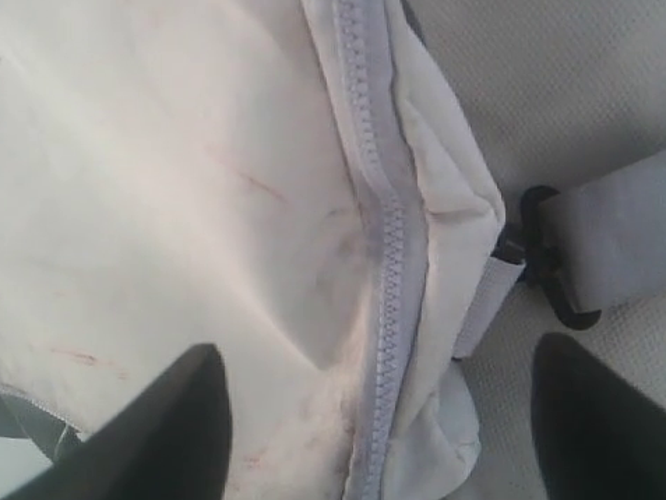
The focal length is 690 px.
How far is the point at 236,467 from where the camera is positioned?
21.4 cm

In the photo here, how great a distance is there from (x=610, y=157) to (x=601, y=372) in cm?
13.3

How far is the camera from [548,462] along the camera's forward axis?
0.11 meters

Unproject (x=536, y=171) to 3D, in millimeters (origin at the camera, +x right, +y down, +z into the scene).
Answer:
(66, -26, 220)

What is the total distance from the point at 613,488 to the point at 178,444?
0.187ft

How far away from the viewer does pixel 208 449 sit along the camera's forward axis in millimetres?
110

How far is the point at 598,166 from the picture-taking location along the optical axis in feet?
0.70

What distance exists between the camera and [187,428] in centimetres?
10.0

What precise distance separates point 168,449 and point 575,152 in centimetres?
16.7

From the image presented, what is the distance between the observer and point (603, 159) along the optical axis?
0.701 ft

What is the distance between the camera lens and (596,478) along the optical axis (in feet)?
0.30

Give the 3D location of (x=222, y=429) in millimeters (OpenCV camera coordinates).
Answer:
(-19, 30, 120)

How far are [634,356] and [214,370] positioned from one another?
0.532 ft

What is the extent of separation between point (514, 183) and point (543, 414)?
0.12 m

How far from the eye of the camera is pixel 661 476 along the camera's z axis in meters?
0.07

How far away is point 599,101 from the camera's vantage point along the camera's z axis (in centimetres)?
20.8

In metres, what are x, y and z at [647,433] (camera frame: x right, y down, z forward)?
(0.038, 0.022, 0.083)
